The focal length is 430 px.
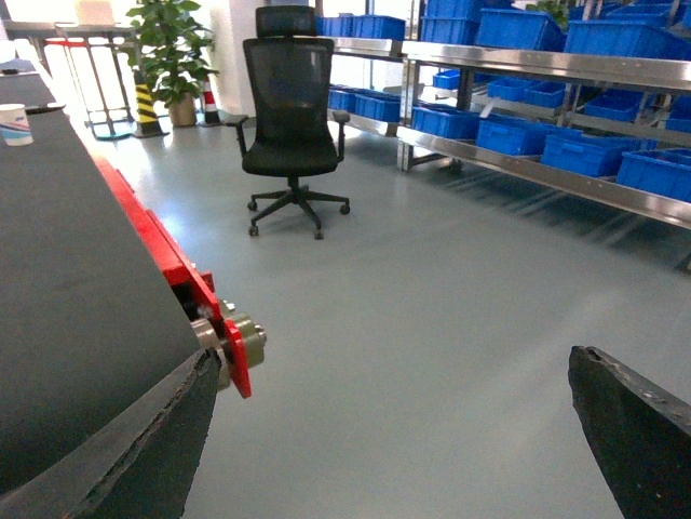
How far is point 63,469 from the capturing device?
0.064 m

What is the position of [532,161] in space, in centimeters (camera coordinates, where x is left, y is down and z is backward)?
(-99.7, -59.4, -239.1)

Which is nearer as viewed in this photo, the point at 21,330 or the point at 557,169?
the point at 21,330

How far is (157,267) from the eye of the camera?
56.4cm

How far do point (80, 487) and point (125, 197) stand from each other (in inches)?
32.31

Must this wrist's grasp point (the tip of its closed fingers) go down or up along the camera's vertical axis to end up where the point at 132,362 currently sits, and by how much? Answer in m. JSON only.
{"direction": "down", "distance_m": 0.069}

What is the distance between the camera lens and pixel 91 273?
1.796ft

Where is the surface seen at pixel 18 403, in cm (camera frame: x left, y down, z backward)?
(28.8, 11.7, -37.4)

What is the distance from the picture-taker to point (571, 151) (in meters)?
2.268

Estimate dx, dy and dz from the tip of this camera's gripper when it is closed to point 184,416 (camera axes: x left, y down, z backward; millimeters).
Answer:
(41, 5, 20)

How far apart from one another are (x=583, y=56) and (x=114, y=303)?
2.273 metres

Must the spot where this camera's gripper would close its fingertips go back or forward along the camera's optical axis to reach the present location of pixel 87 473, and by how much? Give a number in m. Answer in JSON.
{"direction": "back", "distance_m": 0.038}

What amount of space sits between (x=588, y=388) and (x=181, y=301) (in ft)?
1.797

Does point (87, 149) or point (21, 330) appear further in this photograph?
point (87, 149)

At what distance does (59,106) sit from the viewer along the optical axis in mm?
1396

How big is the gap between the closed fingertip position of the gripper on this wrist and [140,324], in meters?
0.433

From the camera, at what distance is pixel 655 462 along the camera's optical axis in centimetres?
7.7

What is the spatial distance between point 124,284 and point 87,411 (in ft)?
0.593

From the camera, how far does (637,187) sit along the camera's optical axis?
6.685 feet

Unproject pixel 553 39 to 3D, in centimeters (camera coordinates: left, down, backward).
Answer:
(-105.0, -120.1, -225.4)

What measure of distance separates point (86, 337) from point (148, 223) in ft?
0.929

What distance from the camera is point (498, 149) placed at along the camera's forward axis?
8.495 ft

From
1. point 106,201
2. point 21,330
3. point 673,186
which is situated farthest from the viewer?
point 673,186

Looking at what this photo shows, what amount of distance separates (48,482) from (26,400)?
15.96 inches

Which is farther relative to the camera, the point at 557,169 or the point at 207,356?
the point at 557,169

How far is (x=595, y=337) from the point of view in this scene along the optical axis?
65.82 inches

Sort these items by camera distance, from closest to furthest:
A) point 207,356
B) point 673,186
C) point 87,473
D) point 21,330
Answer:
point 87,473, point 207,356, point 21,330, point 673,186
